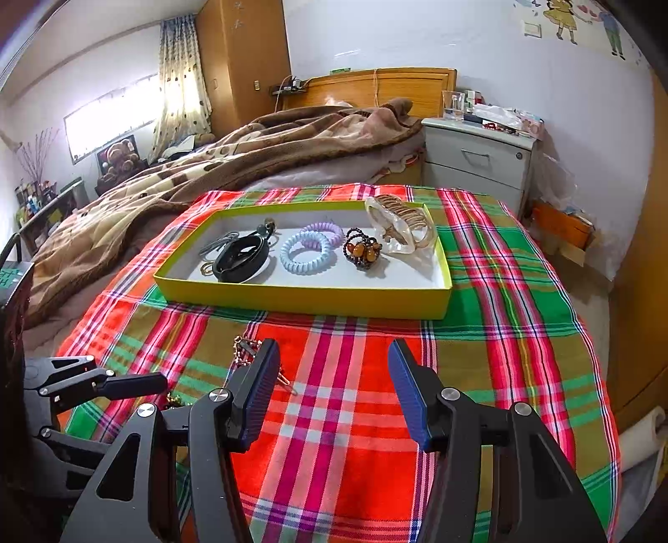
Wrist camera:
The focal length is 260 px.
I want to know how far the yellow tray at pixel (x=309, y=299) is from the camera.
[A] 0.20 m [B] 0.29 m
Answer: [A]
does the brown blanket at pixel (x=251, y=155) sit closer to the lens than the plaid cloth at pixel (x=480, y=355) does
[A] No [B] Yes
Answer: [A]
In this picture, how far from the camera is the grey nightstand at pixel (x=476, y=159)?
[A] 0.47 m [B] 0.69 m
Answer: [B]
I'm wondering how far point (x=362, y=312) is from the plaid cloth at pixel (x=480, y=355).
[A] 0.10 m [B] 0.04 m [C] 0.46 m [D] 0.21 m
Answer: [A]
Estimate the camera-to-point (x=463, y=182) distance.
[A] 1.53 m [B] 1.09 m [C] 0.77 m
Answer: [C]
